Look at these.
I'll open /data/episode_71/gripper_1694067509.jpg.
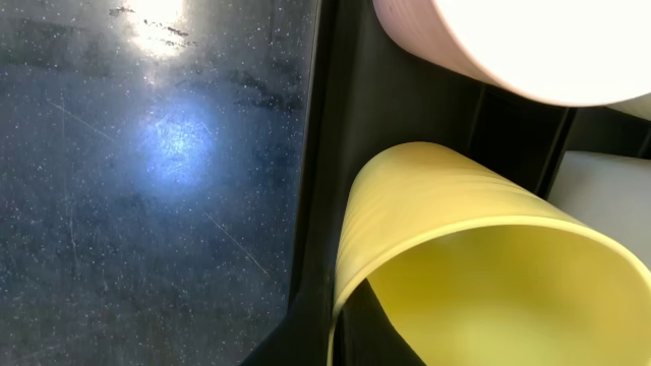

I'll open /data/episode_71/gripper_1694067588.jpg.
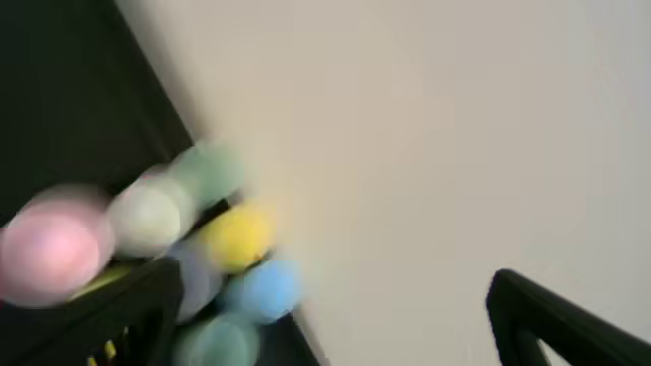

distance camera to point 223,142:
46.3 centimetres
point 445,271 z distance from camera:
41.5 centimetres
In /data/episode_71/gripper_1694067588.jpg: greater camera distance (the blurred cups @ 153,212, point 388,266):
point 388,266
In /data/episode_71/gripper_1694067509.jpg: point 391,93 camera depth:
14.0 centimetres
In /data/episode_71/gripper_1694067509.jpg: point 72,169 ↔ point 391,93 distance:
14.4 centimetres
